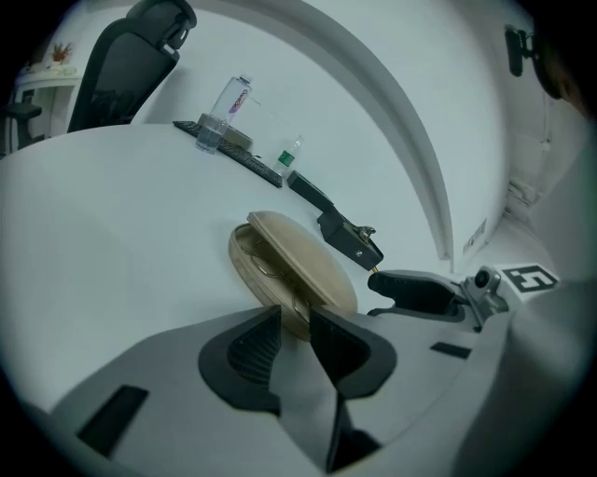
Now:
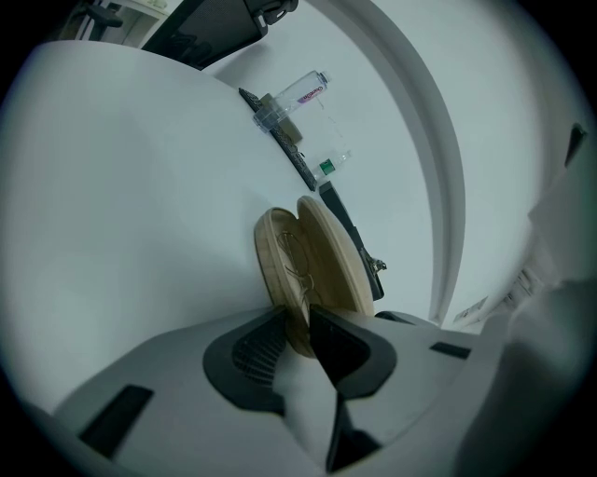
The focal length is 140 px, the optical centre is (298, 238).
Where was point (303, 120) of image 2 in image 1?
[246, 124]
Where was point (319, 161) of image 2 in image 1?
[277, 156]
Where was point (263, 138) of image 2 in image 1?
[212, 158]
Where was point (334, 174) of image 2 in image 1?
[295, 162]
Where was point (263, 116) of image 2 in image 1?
[205, 138]
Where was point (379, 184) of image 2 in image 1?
[341, 155]
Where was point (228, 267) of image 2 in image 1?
[215, 290]
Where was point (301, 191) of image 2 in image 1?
[267, 193]
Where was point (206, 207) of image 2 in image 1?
[179, 248]
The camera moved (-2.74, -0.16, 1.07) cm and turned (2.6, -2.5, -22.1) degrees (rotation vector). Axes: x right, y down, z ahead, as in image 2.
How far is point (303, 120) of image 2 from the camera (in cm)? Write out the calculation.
Same point in image 1: (246, 124)
Lens distortion: too large to triangulate
Estimated depth ~ 56.6 cm
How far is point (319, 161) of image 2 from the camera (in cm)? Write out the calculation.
Same point in image 1: (277, 156)
Lens distortion: too large to triangulate
Estimated depth ~ 66.7 cm
